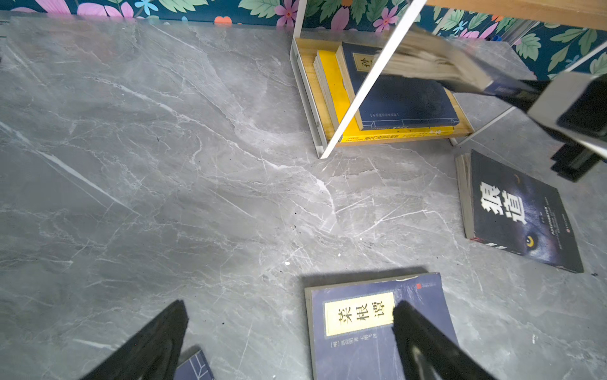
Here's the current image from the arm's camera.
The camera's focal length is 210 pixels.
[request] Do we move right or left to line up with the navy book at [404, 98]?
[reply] right
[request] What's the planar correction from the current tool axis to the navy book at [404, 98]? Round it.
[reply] right 0.17 metres / up 0.06 metres
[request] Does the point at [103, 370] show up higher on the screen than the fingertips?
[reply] no
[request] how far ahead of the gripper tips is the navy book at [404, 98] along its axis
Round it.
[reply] approx. 0.28 metres
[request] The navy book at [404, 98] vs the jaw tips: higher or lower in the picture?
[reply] higher
